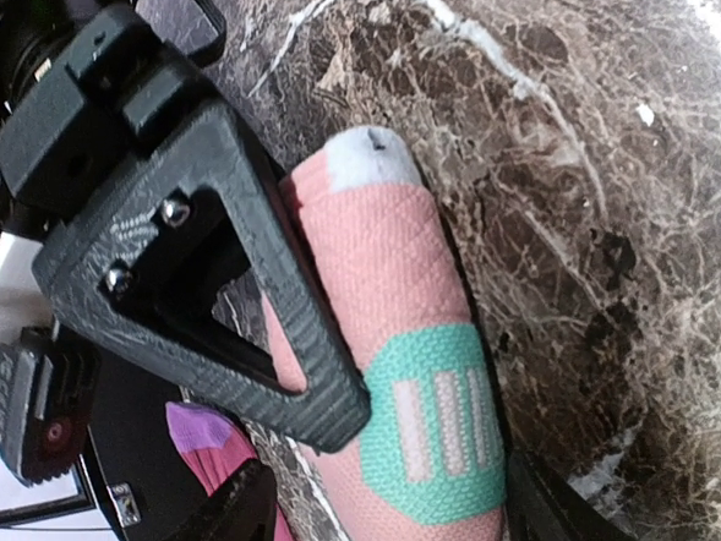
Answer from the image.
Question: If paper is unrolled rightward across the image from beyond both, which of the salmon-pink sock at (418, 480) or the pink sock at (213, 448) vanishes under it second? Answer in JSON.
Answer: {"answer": "the salmon-pink sock"}

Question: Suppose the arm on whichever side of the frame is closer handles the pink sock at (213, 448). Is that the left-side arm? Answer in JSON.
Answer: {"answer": "yes"}

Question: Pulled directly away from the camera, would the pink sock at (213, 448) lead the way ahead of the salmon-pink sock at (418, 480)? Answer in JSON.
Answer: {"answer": "yes"}

